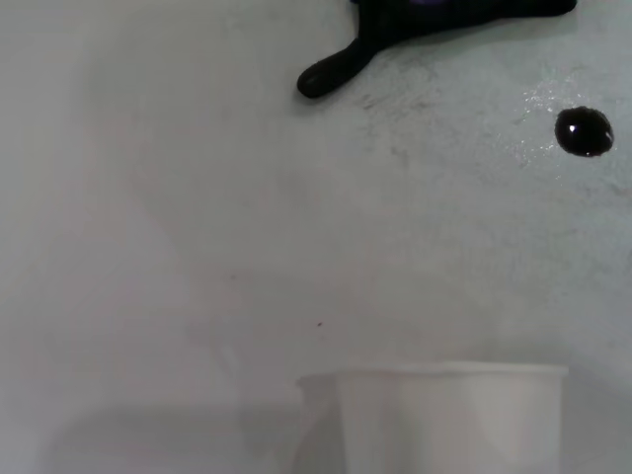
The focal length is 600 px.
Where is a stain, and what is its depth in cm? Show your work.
Position in the image: (584, 132)
Opposite edges: (554, 131), (612, 131)
Span in pixels = 612 - 554 = 58 px
Actual span ≈ 2.5 cm
Depth = focal length * actual span / span in pixels = 600 * 2.5 / 58 = 25.9 cm
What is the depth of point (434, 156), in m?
0.269
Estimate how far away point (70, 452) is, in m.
0.244
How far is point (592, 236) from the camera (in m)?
0.252
